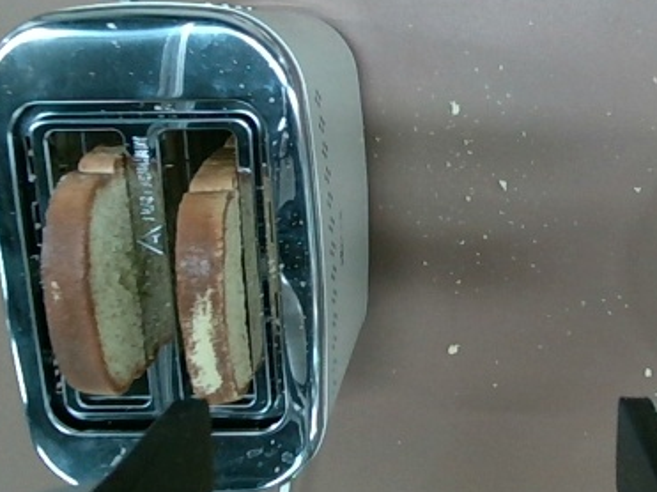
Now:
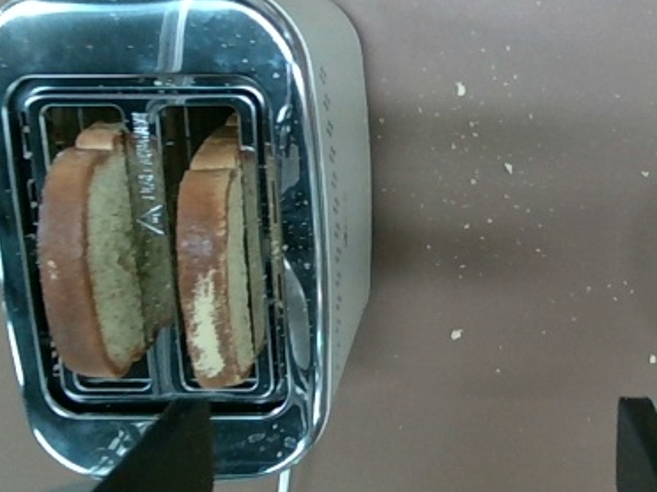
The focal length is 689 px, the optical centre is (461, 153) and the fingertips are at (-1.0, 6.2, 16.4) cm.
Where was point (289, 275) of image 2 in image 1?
[286, 292]
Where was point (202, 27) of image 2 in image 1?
[200, 54]
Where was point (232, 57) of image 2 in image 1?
[230, 82]
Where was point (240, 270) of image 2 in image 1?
[237, 288]
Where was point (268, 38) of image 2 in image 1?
[264, 63]
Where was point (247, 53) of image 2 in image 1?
[243, 79]
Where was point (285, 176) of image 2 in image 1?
[282, 196]
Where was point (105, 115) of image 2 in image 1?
[106, 139]
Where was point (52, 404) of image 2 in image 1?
[54, 421]
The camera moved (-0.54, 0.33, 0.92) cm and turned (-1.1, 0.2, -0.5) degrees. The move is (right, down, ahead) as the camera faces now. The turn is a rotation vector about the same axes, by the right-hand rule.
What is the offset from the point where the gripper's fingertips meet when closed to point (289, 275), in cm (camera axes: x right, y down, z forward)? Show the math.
In image 1: (286, 292)
Lens distortion: small
Corrected for the turn = (286, 292) rotated by (1.1, -0.2, 0.5) degrees = (283, 277)
Shift in x = 283 − 289 = -6 px, too small to triangulate
Depth ≈ 31.8 cm
Right of the camera = (x − centre x) × depth ÷ focal length = (289 − 461) × 31.8 ÷ 689 = -7.9 cm
Down from the camera = (y − centre y) × depth ÷ focal length = (275 − 153) × 31.8 ÷ 689 = 5.6 cm
From the fingertips = (right, down, depth) − fingertips = (-7.9, 5.6, 31.8) − (-1.0, 6.2, 16.4) = (-6.9, -0.6, 15.4) cm
Is that point where the fingertips would close? no
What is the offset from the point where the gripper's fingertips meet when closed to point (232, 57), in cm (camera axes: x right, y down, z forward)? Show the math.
In image 1: (230, 82)
Lens distortion: small
Corrected for the turn = (230, 82) rotated by (1.1, -0.2, 0.5) degrees = (227, 66)
Shift in y = 66 − 57 = 9 px, too small to triangulate
Depth ≈ 29.5 cm
Right of the camera = (x − centre x) × depth ÷ focal length = (232 − 461) × 29.5 ÷ 689 = -9.8 cm
Down from the camera = (y − centre y) × depth ÷ focal length = (57 − 153) × 29.5 ÷ 689 = -4.1 cm
From the fingertips = (right, down, depth) − fingertips = (-9.8, -4.1, 29.5) − (-1.0, 6.2, 16.4) = (-8.8, -10.3, 13.1) cm
Is that point where the fingertips would close? no
